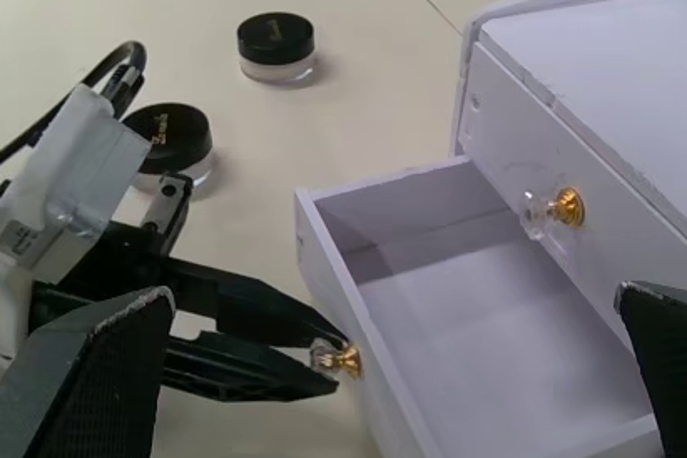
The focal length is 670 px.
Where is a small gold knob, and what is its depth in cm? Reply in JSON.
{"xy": [330, 360], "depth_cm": 25.4}
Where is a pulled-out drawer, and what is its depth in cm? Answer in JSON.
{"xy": [508, 412], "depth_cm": 27.8}
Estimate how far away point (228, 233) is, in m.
0.36
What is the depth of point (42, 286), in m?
0.22
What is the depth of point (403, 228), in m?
0.32
